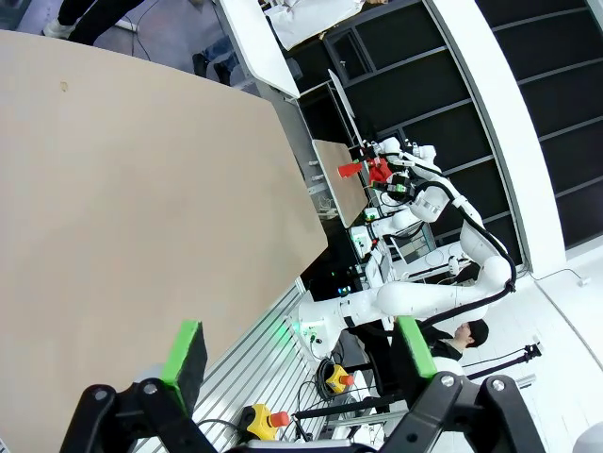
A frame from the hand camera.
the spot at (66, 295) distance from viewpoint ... 0.33 metres.
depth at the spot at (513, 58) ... 3.23 metres.
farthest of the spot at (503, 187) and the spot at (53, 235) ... The spot at (503, 187).
